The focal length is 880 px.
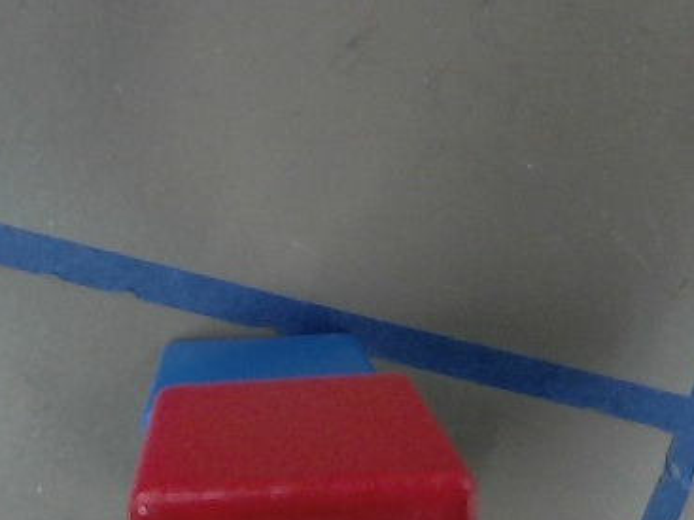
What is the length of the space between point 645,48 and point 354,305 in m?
0.090

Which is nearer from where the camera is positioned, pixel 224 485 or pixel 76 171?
pixel 224 485

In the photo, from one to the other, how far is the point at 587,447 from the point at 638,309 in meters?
0.038

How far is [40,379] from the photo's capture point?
21.0 cm

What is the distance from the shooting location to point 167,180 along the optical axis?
0.675ft

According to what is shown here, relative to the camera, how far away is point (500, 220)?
218 mm

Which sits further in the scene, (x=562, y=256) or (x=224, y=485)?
(x=562, y=256)

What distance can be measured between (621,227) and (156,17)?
12.1 cm

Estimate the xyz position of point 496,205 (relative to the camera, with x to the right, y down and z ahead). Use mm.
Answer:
(36, -13, 217)

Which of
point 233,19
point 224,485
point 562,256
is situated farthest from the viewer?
point 562,256

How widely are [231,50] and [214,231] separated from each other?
42 millimetres

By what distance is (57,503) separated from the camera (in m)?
0.217

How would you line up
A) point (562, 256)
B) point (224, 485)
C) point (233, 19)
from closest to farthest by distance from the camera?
point (224, 485)
point (233, 19)
point (562, 256)

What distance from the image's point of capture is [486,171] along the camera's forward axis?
0.215 metres

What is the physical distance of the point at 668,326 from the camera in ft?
0.750

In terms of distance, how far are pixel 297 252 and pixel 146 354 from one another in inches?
1.77

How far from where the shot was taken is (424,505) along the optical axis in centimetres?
12.5

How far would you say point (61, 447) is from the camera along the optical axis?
21.4 centimetres

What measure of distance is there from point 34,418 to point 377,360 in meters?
0.087

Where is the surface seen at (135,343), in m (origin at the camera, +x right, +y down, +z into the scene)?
(-0.052, 0.020, 0.212)

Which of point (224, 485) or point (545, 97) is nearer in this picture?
point (224, 485)

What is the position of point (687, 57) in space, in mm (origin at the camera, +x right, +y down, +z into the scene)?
(79, -47, 217)

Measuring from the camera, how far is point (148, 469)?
5.04 inches
